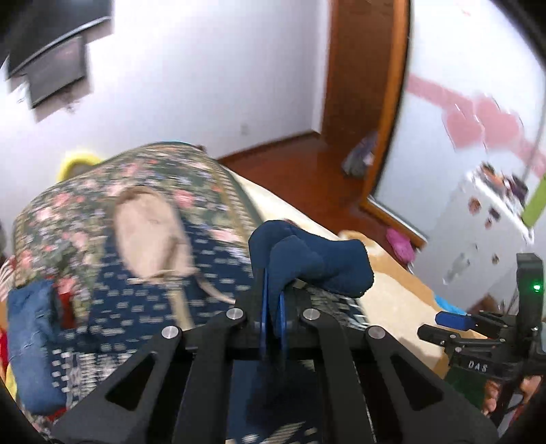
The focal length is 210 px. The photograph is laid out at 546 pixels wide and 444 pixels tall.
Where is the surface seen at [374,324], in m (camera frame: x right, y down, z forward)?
(0.145, 0.150, 0.248)

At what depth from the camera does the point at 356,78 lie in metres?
1.350

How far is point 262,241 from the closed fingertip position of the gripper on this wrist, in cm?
2.6

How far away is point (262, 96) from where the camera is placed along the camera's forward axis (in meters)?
1.454

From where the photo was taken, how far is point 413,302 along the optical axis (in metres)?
0.267

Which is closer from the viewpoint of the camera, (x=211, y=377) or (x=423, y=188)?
(x=211, y=377)

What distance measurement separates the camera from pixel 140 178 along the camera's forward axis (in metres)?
0.433

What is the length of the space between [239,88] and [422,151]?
1261mm

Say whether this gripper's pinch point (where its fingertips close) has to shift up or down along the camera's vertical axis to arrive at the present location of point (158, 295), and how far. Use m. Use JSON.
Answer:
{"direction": "down", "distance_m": 0.068}

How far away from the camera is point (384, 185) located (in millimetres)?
1046

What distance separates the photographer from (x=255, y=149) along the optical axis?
1725 mm

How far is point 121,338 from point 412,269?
0.992 metres

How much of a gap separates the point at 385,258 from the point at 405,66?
2.996ft

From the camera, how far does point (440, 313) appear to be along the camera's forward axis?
0.194m

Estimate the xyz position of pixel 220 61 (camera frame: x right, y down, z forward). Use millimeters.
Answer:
(-357, -1058, 1067)

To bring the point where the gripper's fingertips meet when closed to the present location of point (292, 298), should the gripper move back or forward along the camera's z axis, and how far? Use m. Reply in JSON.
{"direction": "back", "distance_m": 0.045}

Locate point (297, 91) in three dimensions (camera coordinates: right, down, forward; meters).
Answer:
(0.212, -1.161, 1.620)

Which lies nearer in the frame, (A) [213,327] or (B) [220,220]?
(A) [213,327]

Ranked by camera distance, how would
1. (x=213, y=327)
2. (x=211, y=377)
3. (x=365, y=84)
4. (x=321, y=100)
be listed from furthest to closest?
1. (x=321, y=100)
2. (x=365, y=84)
3. (x=213, y=327)
4. (x=211, y=377)

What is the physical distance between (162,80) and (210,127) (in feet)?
1.675

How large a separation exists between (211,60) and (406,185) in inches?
54.99

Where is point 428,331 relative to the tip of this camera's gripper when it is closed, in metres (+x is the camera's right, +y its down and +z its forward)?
(0.170, 0.086, 0.028)

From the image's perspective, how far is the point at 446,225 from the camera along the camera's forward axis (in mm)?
564

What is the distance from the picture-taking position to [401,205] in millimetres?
1002

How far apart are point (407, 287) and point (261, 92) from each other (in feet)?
5.319

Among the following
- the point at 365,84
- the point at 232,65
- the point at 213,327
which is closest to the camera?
the point at 213,327

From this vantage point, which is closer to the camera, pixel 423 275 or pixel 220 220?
pixel 220 220
